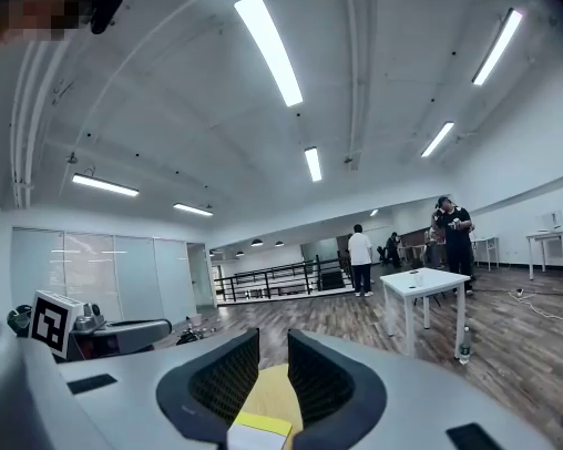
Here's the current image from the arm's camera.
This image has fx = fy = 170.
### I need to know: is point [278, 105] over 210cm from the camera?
Yes.

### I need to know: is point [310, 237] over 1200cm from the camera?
No.

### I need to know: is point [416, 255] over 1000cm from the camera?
No.

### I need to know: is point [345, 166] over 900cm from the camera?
No.

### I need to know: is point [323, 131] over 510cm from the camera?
No.

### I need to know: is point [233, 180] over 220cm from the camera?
Yes.

